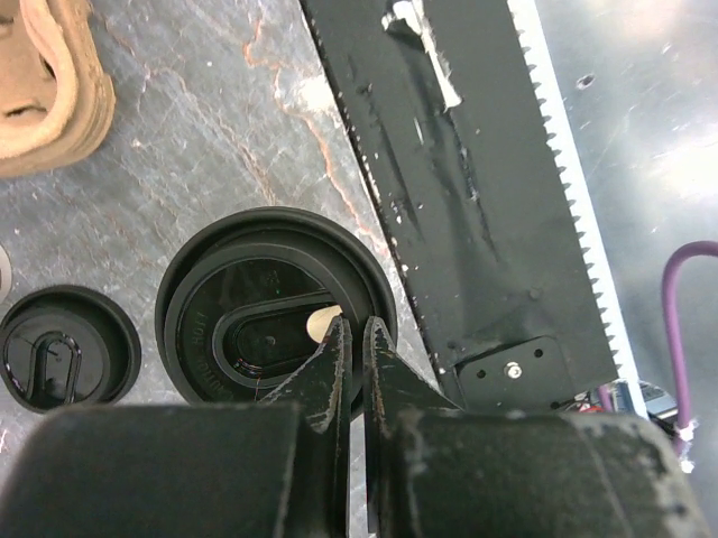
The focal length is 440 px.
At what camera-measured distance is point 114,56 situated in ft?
0.86

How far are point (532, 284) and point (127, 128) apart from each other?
0.901 ft

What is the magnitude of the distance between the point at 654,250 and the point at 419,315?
16.1 cm

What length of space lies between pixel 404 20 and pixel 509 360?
0.22 m

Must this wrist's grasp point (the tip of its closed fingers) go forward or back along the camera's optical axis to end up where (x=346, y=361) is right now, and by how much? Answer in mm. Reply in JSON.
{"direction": "back", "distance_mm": 43}

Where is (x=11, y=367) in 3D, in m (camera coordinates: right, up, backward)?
(-0.224, -0.061, -0.275)

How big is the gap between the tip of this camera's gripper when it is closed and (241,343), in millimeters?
49

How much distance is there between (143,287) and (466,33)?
257mm

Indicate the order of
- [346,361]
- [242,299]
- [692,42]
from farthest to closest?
[692,42] → [242,299] → [346,361]

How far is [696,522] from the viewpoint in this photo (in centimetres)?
2.9

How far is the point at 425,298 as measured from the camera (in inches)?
11.45

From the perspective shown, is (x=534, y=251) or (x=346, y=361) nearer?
(x=346, y=361)

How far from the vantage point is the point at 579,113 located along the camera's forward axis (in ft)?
0.89

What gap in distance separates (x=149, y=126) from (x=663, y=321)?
0.36 m

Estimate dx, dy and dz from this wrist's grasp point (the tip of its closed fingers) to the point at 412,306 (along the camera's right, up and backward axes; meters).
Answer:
(0.033, -0.005, -0.144)

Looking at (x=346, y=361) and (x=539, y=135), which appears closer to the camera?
(x=346, y=361)

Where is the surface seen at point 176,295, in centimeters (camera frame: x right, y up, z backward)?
(-6.5, -0.8, -15.1)

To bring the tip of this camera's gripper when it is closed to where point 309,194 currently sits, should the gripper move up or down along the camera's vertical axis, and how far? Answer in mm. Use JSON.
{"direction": "up", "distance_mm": 67}

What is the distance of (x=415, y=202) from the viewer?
28.0 centimetres

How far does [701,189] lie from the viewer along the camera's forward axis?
0.28 meters

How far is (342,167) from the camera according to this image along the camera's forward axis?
0.907ft

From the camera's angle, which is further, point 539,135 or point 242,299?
point 539,135

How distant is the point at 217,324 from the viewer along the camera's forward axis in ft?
0.53

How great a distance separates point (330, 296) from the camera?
0.15 metres

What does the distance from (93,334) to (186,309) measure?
0.16m

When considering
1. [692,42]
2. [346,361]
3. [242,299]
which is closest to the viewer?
[346,361]

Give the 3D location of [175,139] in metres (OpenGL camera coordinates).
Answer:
(-0.118, 0.081, -0.271)
